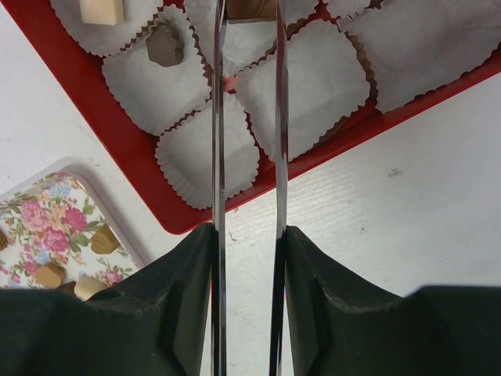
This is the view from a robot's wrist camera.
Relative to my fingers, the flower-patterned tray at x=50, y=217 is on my left.
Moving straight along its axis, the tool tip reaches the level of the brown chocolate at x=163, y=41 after 6 inches.
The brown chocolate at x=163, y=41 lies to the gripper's left.
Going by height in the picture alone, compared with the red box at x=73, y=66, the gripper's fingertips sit lower.
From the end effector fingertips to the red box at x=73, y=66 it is 7 inches.
